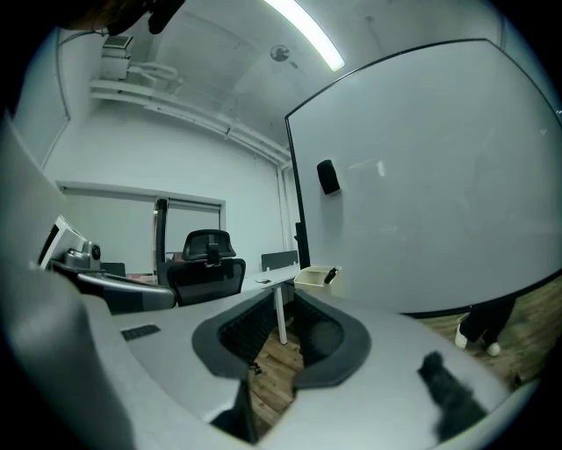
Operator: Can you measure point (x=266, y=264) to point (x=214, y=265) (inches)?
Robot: approx 47.1 inches
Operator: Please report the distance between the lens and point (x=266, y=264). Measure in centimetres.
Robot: Estimated at 187.4 centimetres.
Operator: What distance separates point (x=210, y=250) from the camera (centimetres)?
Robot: Depth: 70.6 centimetres.
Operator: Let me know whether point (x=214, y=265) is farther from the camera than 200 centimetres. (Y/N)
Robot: N
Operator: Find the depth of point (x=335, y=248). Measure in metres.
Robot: I'd estimate 0.395 metres.
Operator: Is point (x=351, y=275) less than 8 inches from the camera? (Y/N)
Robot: N
